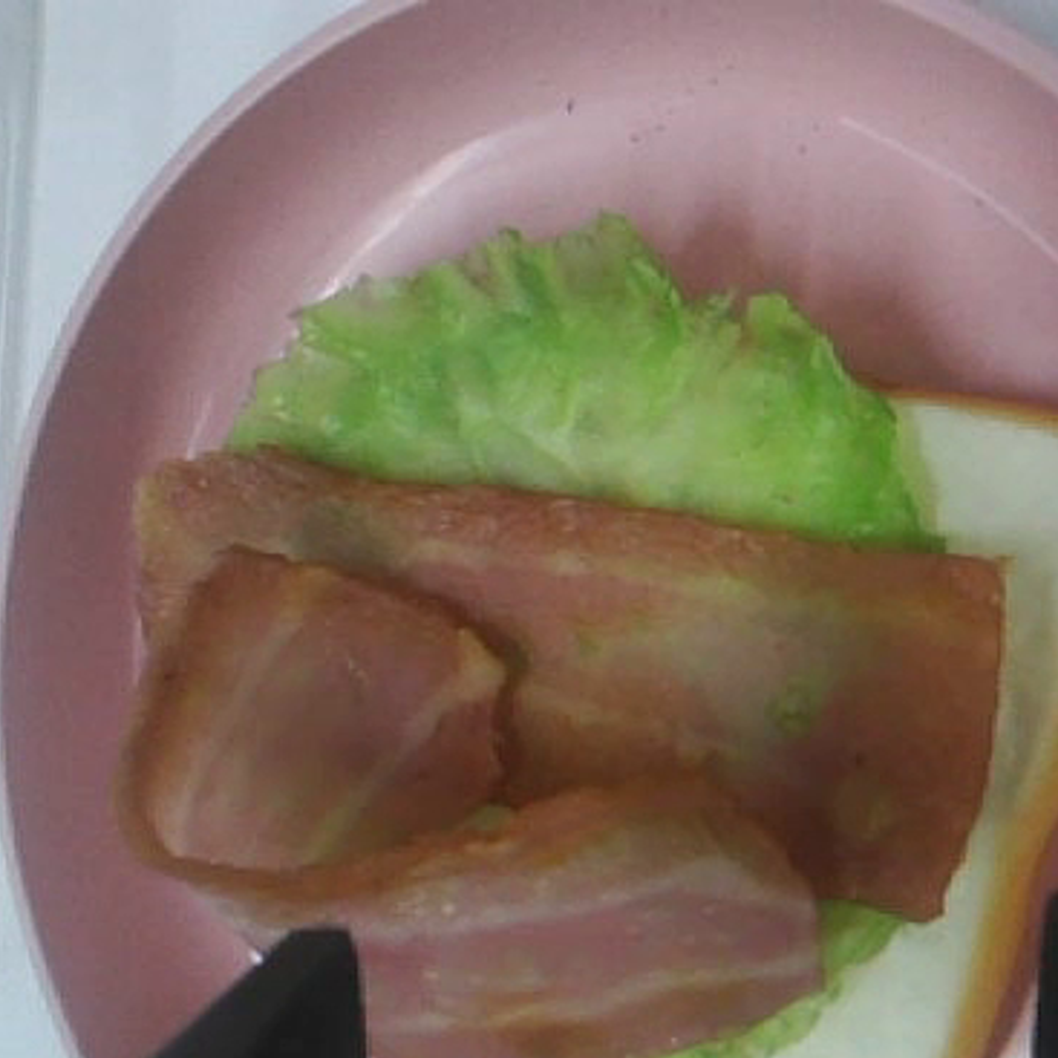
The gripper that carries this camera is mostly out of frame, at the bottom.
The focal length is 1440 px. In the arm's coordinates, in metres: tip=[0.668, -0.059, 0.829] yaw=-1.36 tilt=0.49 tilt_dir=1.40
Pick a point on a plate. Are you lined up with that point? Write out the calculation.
Plate: at (898, 165)
Going straight down, the gripper lands at: (859, 839)
Gap right in the picture ~ -0.008 m (as if seen from straight overhead; perspective puts the point's pixel right of the landing spot)
Gap up in the picture ~ 0.077 m
Picture right, in the arm's axes = (cos(yaw), sin(yaw)) = (cos(-1.36), sin(-1.36)) = (0.209, -0.978)
Picture up, in the arm's axes = (-sin(yaw), cos(yaw)) = (0.978, 0.209)
Move = gap right * picture right + gap up * picture up = -0.008 * (0.209, -0.978) + 0.077 * (0.978, 0.209) = (0.074, 0.024) m
Target = tip + move = (0.668, -0.059) + (0.074, 0.024) = (0.742, -0.035) m
Length of the move = sqrt(0.074**2 + 0.024**2) = 0.078 m
Lined up (within 0.02 m)? 0.078 >= 0.02, so no
